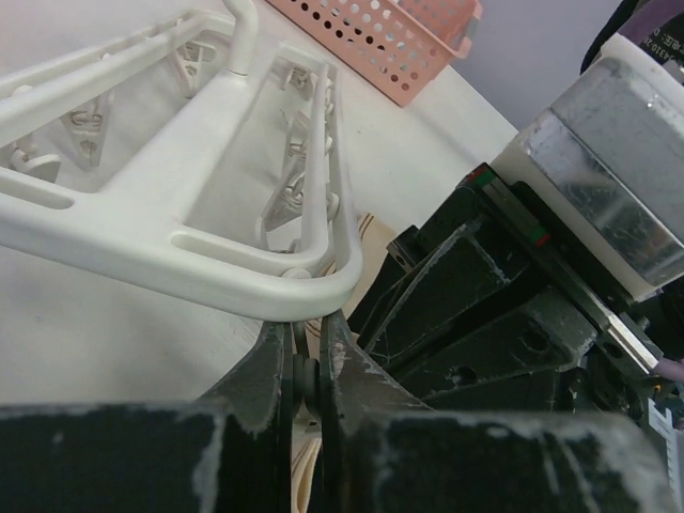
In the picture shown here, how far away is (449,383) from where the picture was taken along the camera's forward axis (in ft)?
0.551

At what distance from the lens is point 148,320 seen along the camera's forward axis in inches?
9.60

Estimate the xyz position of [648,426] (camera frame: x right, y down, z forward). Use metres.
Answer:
(0.285, 0.159, 0.442)

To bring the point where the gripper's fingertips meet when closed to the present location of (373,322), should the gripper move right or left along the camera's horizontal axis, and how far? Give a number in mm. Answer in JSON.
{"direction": "right", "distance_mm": 24}

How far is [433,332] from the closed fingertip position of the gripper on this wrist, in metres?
0.045

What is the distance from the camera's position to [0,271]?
21.5 centimetres

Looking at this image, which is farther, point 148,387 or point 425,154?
point 425,154

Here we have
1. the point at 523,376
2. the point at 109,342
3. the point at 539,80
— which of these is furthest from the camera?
the point at 539,80

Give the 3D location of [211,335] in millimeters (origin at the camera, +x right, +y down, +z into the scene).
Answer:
(-75, 45, 259)

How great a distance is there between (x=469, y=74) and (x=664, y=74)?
68.5 centimetres

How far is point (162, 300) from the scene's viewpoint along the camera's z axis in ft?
0.832

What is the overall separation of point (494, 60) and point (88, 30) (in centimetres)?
55.9

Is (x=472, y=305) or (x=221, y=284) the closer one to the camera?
(x=221, y=284)

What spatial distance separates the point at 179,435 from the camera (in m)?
0.031

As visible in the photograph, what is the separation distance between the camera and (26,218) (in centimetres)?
10.1

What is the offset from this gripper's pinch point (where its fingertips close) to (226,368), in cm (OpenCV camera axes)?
(-5.5, 4.3, 10.5)

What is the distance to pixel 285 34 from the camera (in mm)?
472

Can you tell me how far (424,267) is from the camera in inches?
6.28

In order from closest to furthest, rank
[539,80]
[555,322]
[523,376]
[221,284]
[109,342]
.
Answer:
[221,284], [555,322], [523,376], [109,342], [539,80]

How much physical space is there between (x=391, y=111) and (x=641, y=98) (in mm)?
438

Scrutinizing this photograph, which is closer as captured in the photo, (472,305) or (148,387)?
(472,305)

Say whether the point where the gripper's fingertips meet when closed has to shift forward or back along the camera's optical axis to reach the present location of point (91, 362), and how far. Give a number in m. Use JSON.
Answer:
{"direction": "forward", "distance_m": 0.069}

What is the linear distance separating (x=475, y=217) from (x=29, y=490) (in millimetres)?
137

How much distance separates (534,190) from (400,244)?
0.287ft

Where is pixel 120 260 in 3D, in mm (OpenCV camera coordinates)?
(-52, 1, 105)

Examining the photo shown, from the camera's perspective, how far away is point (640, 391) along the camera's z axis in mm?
465
